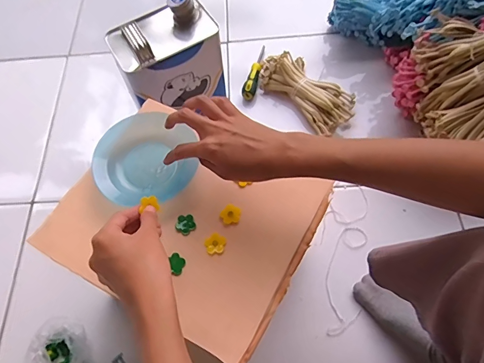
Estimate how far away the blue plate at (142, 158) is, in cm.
47.2
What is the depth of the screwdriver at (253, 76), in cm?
84.1
